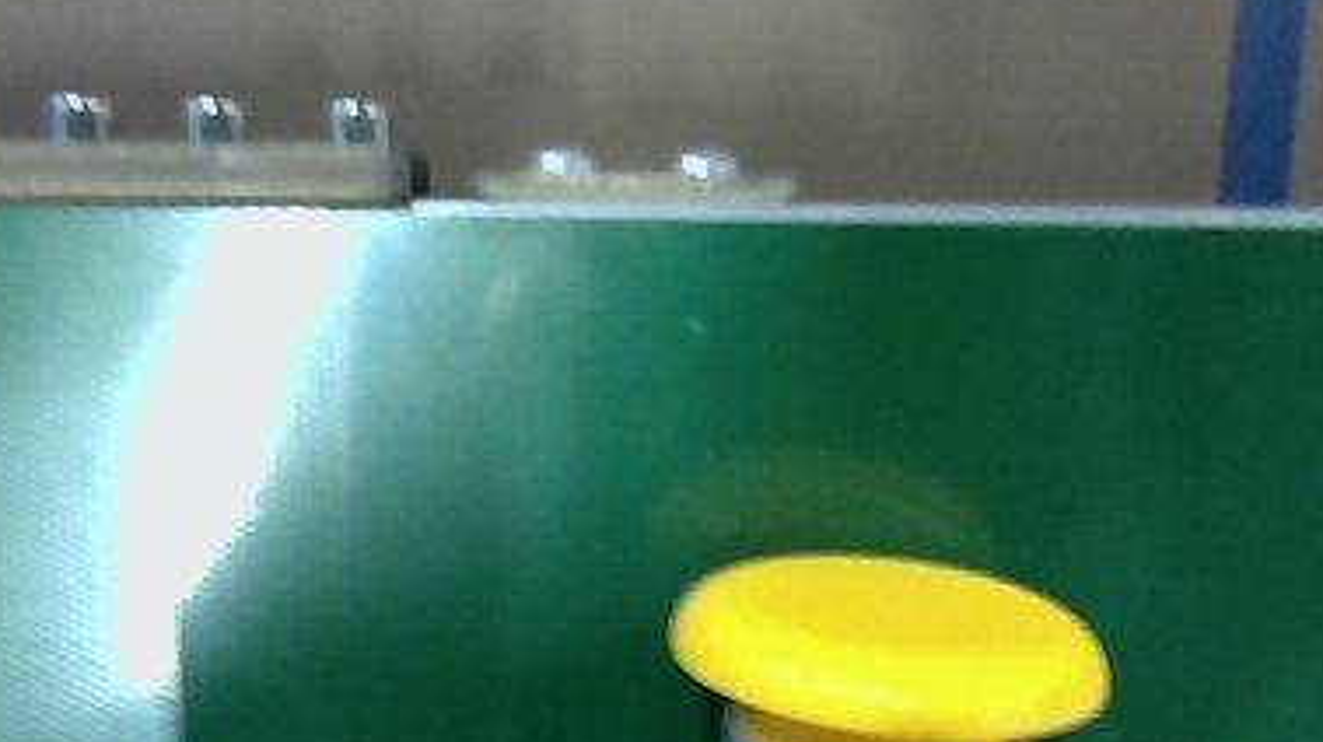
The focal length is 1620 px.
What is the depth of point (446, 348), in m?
0.166
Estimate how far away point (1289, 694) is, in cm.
17.2
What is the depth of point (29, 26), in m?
0.227
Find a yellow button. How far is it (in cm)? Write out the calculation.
Location: (883, 666)
Edge pixels: (675, 657), (1109, 679)
Apparent size = sqrt((1109 - 675)**2 + (679 - 657)**2) = 435 px
Real size ~ 4.4 cm
Distance from the camera = focal length * real size / apparent size = 1620 * 4.4 / 435 = 16.4 cm
